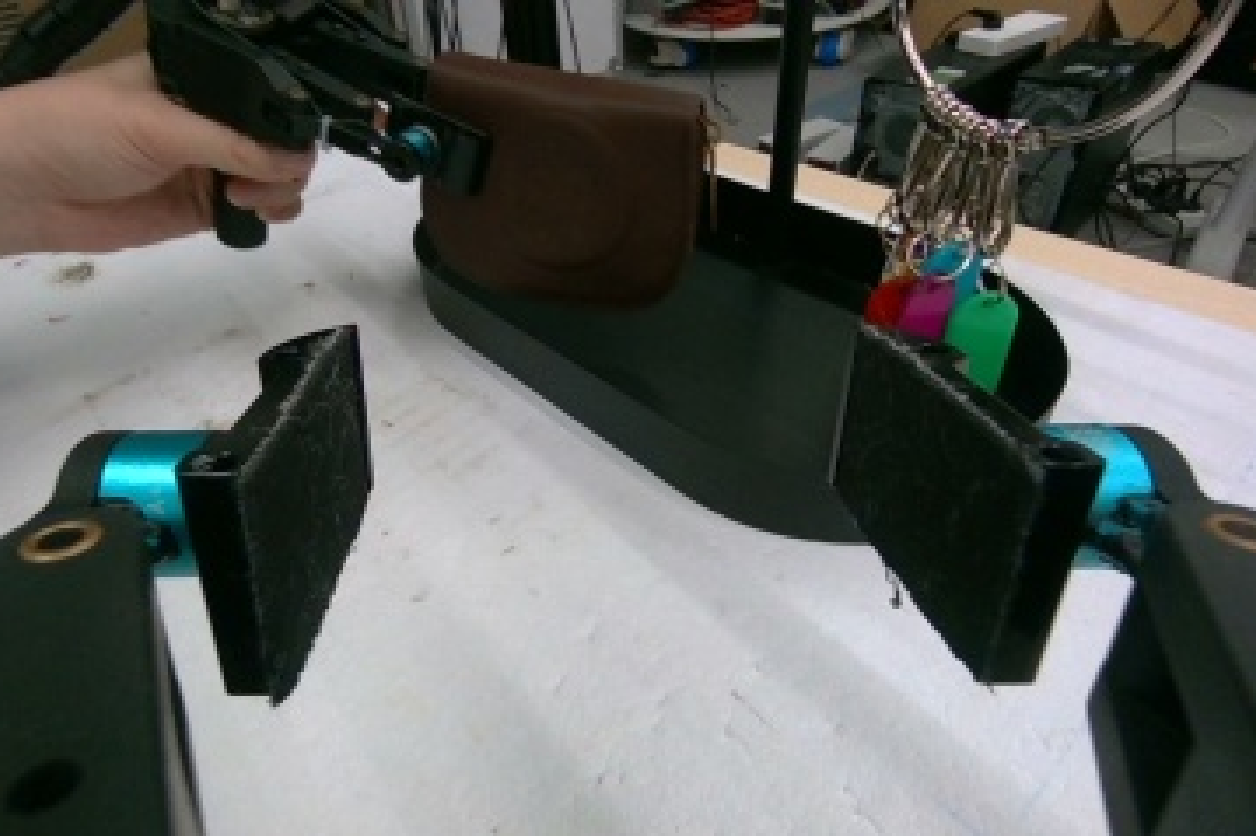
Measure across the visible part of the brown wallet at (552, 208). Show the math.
Actual size ≈ 8.4 cm
Opposite edges: (538, 296), (575, 76)
Apparent size = √((575 - 538)² + (296 - 76)²) = 223 px
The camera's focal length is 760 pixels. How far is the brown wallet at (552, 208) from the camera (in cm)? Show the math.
Depth = focal length · actual size / apparent size = 760 · 8.4 / 223 = 28.6 cm
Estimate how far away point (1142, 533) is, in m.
0.072
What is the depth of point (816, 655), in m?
0.210
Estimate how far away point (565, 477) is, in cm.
27.4
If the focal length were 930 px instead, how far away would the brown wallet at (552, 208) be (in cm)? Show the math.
Depth = focal length · actual size / apparent size = 930 · 8.4 / 223 = 35.0 cm
